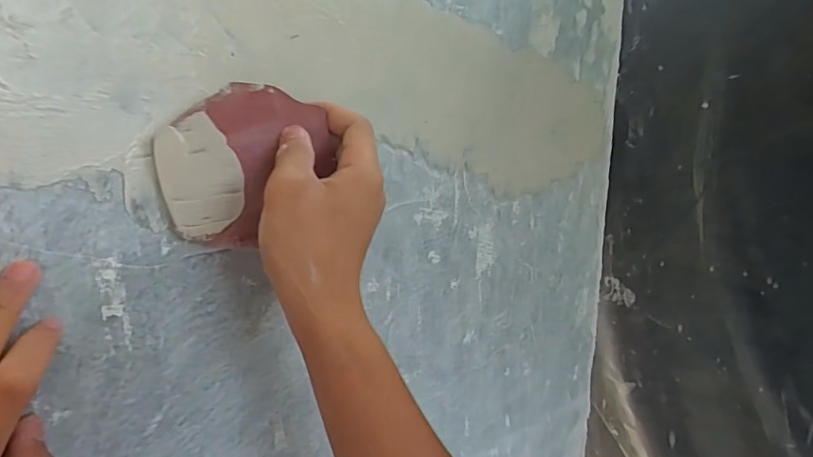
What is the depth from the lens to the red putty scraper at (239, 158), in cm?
28.5
